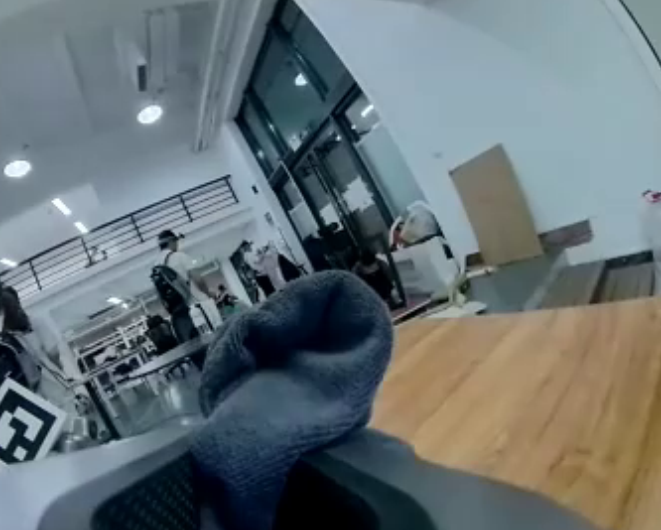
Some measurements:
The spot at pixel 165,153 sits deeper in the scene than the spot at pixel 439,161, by three hundred thirty-three centimetres.
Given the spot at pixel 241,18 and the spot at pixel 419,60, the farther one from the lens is the spot at pixel 241,18.
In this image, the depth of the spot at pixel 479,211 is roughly two hundred ninety-eight centimetres.
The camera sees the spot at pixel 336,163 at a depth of four hundred ninety-four centimetres.
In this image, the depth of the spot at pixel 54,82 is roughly three hundred twenty-nine centimetres.
